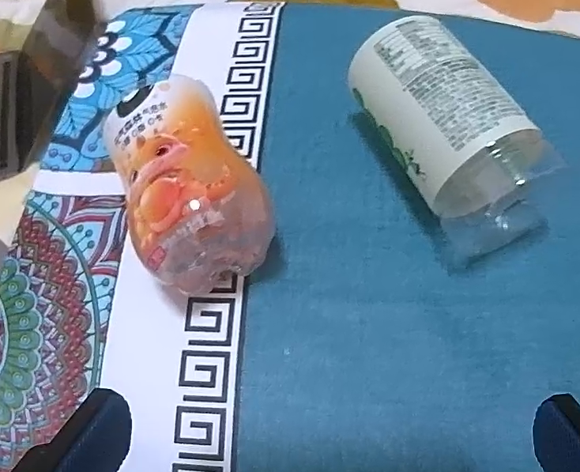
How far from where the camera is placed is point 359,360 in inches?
7.99

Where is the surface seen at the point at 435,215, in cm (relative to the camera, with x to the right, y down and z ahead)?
(6.5, -1.0, 21.3)

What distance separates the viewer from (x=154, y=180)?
0.598 ft

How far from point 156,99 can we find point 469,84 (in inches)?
5.34

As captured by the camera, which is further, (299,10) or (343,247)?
(299,10)

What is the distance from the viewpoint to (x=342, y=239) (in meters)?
0.23

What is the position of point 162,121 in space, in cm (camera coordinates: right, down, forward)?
(-5.4, -4.8, 19.8)

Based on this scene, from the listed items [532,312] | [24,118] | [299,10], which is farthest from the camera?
[24,118]

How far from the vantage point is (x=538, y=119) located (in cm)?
26.3

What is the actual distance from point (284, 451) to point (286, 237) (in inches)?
3.90

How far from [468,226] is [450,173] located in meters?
0.04

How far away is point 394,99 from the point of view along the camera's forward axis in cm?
21.0

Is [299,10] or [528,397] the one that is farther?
[299,10]

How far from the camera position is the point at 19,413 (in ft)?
0.62

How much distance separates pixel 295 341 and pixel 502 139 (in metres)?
0.12

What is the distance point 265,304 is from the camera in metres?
0.22

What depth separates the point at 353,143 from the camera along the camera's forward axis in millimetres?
257

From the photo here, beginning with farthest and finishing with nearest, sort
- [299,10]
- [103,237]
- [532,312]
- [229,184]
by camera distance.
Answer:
[299,10] → [103,237] → [532,312] → [229,184]

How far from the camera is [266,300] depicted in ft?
0.71

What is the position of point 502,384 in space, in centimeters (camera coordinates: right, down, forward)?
(9.3, 6.5, 19.3)

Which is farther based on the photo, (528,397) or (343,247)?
(343,247)

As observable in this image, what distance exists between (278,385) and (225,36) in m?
0.23

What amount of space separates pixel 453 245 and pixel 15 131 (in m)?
0.56
